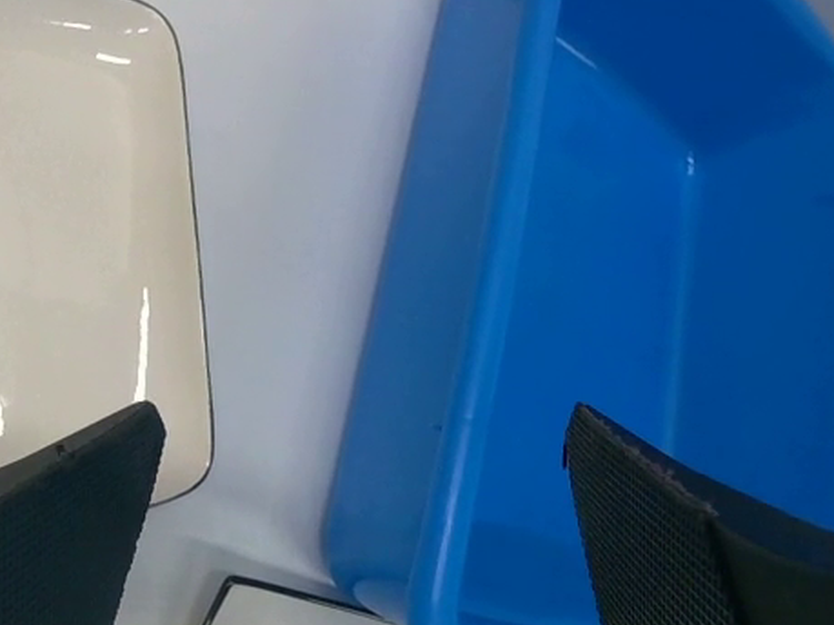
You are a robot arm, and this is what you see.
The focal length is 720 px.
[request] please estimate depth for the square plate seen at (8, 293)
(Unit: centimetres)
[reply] 32.9
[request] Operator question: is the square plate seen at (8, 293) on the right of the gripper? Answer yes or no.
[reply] No
